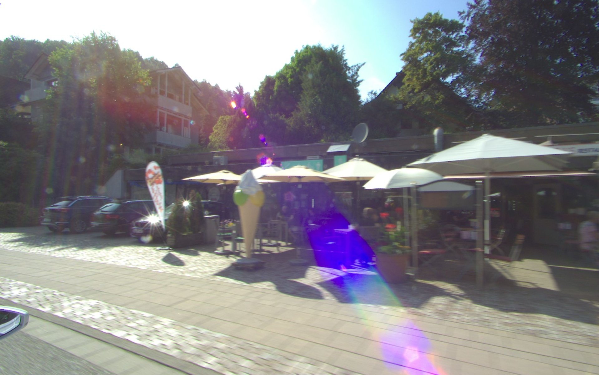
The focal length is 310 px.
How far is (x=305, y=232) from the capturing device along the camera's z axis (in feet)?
34.3

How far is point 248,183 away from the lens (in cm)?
659

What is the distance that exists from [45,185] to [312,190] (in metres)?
17.9

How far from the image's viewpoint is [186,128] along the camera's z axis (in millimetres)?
33465

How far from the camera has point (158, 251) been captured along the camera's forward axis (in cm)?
868

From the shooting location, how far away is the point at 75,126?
21538mm

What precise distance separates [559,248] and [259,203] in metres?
9.89

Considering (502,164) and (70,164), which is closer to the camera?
(502,164)

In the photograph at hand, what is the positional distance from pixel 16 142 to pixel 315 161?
21.9 m

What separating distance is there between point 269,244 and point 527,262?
7.08 meters

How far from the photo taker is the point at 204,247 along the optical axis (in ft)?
31.4

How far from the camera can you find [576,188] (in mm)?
10660

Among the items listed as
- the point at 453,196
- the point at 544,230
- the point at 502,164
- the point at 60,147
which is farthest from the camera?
the point at 60,147

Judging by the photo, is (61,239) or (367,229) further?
(61,239)

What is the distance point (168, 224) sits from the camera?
31.4 feet

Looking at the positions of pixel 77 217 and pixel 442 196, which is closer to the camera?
pixel 442 196

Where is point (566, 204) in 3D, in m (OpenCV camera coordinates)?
(10.16, 0.43, 11.66)

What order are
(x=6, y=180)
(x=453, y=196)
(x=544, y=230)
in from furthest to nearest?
(x=6, y=180) → (x=544, y=230) → (x=453, y=196)

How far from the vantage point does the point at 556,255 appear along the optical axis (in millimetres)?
8731

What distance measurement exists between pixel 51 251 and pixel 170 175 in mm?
8446

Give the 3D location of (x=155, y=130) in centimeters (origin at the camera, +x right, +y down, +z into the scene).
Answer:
(-1331, -559, 2826)

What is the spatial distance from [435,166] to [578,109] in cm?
2912

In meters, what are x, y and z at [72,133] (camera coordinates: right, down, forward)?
(-16.64, -4.18, 22.45)
